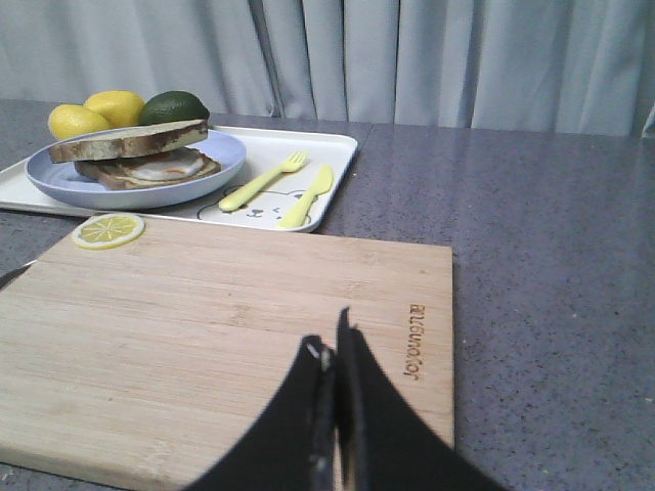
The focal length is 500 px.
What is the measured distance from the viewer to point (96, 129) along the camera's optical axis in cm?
62.2

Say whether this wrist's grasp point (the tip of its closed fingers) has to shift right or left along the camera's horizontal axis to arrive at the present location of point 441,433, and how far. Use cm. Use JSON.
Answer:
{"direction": "right", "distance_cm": 5.8}

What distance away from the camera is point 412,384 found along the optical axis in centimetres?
29.1

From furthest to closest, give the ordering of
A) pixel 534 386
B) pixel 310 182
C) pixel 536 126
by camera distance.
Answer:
1. pixel 536 126
2. pixel 310 182
3. pixel 534 386

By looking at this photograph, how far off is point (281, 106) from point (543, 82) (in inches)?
14.83

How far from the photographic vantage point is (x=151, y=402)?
0.283 m

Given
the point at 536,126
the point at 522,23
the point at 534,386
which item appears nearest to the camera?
the point at 534,386

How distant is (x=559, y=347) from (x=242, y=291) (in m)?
0.223

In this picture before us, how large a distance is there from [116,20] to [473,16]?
528 mm

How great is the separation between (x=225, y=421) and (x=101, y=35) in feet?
2.391

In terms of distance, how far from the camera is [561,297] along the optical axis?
1.272ft

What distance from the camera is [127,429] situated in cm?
26.9

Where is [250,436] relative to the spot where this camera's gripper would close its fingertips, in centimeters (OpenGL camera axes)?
(-1.4, 0.2, 4.2)

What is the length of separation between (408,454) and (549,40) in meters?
0.714

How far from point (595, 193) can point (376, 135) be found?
0.294m

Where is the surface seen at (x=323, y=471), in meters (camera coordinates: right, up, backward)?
(0.000, -0.031, -0.067)

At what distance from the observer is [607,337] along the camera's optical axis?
0.348 metres

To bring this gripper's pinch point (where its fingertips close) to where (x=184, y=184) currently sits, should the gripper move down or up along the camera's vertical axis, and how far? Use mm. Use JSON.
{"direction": "up", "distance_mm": 78}

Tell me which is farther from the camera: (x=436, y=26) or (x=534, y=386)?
(x=436, y=26)

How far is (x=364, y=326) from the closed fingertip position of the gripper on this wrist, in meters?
0.222

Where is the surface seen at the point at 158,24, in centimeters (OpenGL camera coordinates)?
(-24.8, 31.4, -76.0)

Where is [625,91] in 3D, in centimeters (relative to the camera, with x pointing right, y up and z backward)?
(39.6, 18.7, -66.9)

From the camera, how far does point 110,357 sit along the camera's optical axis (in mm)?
314

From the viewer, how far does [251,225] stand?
0.485 m

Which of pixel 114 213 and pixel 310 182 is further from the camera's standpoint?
pixel 310 182

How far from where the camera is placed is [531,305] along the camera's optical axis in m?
0.379

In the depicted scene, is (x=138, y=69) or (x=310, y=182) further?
(x=138, y=69)
